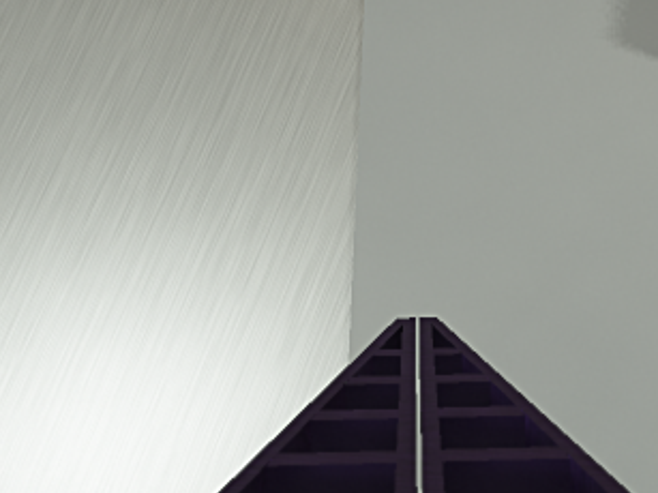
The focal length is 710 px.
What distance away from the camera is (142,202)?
365 millimetres

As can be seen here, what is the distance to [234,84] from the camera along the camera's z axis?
35.5cm

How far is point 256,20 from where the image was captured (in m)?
0.355

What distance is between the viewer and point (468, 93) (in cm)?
31.0

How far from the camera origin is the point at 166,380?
13.69 inches

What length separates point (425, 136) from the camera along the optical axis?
315 millimetres
